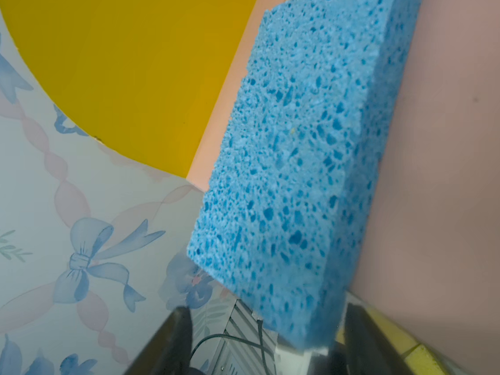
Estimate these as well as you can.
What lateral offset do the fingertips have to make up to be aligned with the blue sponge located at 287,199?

right by 0.008 metres

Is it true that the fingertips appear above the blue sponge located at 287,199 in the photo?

no

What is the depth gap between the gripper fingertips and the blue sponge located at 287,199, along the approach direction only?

0.020 metres

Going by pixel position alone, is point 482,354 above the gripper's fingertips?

no

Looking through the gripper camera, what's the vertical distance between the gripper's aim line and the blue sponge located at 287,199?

up by 0.030 metres

